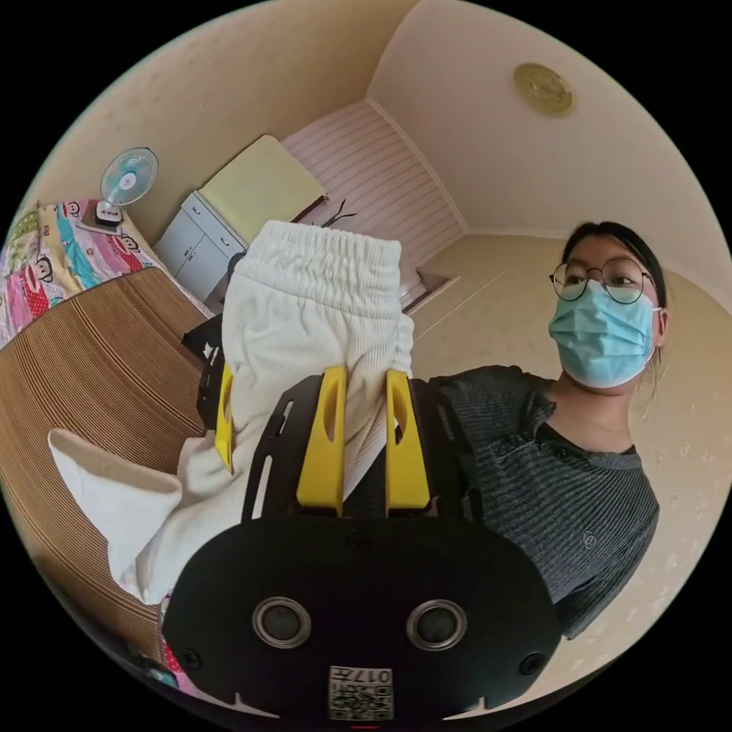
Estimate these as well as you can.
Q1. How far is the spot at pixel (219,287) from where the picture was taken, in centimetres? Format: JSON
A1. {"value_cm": 200.9}

